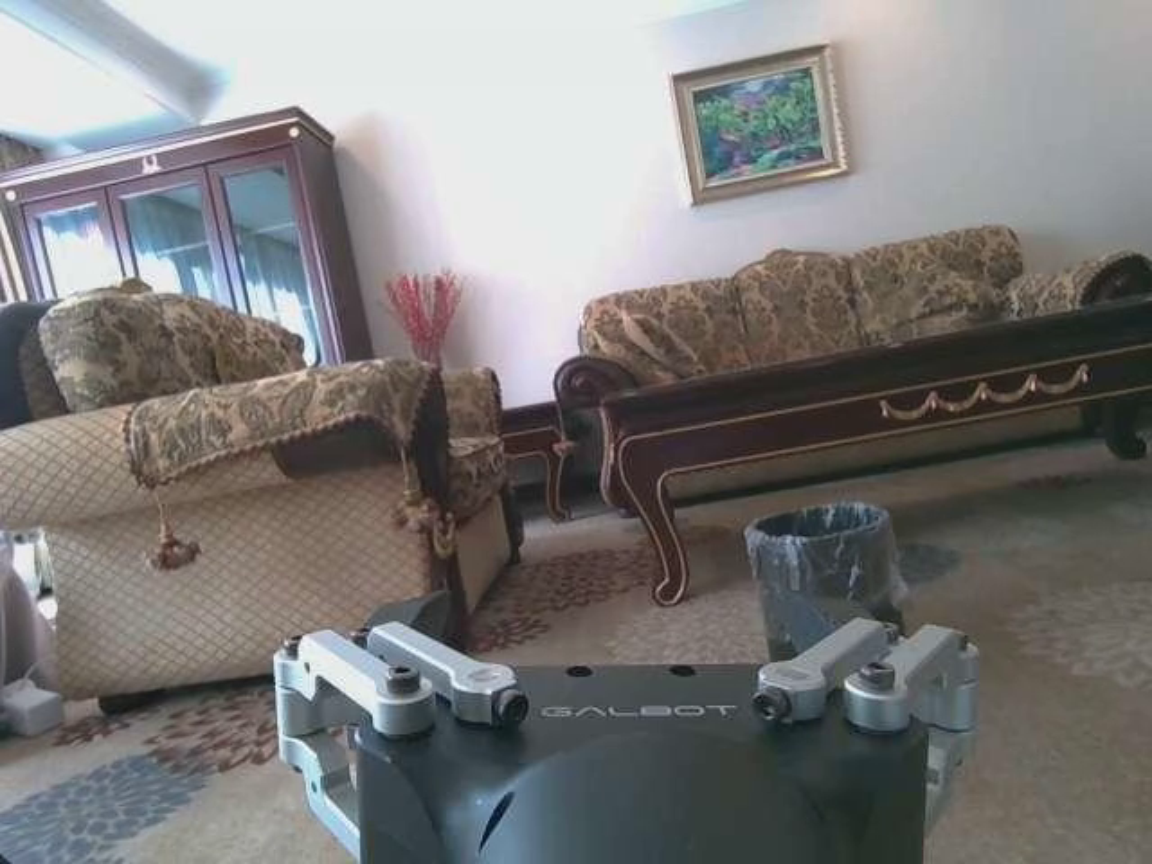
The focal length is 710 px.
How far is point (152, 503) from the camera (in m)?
1.410
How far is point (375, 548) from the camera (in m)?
1.469
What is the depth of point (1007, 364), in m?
1.556
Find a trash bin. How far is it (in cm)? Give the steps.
Location: (825, 567)
Edges: (758, 591), (897, 561)
Size in the image = √((897 - 758)² + (591 - 561)²) = 142 px
True size ≈ 21.0 cm
Distance = focal length × true size / size in the image = 710 × 21.0 / 142 = 105.0 cm
